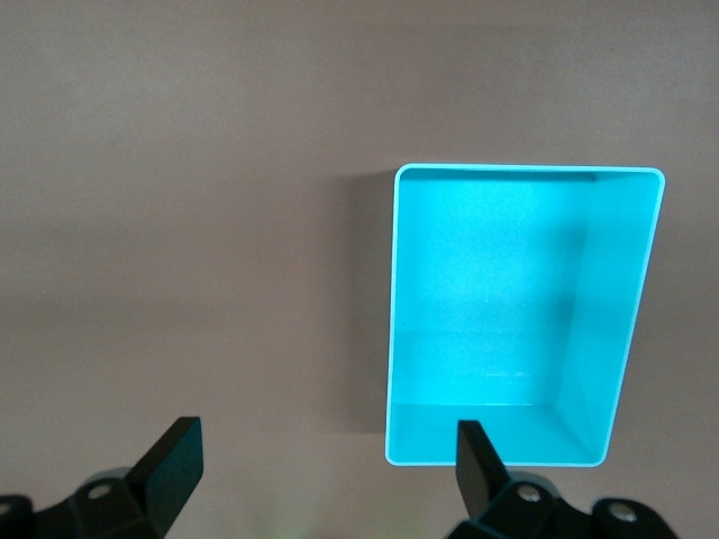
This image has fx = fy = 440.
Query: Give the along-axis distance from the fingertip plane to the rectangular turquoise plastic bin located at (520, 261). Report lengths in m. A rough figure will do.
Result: 0.34 m
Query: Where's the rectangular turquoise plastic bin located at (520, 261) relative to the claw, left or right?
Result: right
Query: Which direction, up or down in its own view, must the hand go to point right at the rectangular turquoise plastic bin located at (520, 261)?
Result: up
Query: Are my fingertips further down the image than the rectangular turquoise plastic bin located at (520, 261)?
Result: yes
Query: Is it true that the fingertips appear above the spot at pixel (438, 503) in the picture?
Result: yes
